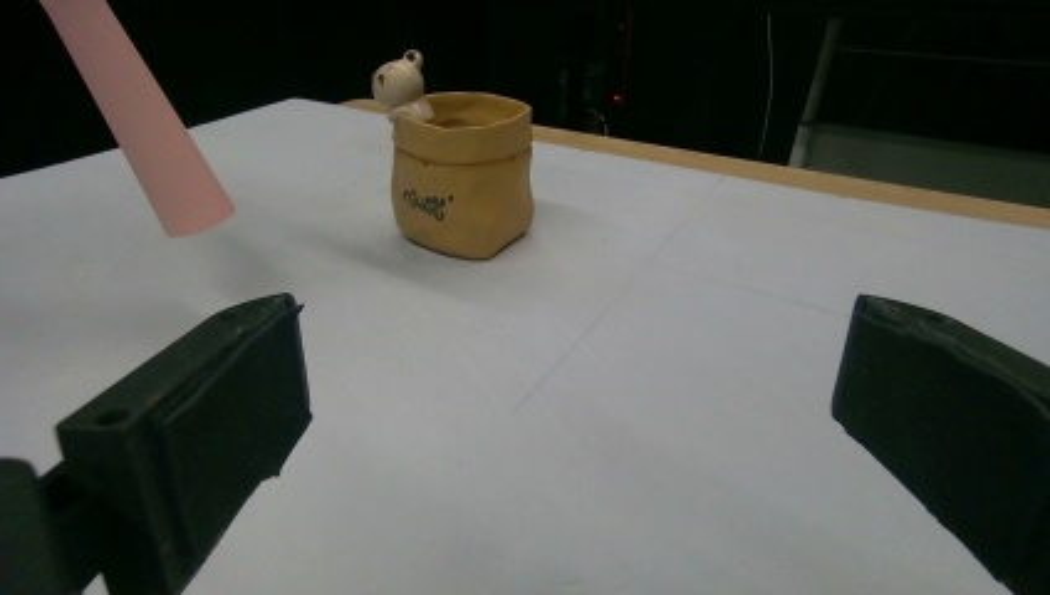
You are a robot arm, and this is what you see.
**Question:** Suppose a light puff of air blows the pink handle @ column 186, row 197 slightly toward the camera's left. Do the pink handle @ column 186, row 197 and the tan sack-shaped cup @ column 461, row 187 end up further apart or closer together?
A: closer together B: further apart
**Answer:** B

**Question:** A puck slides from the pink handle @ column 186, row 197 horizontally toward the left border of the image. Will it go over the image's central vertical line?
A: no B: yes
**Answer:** A

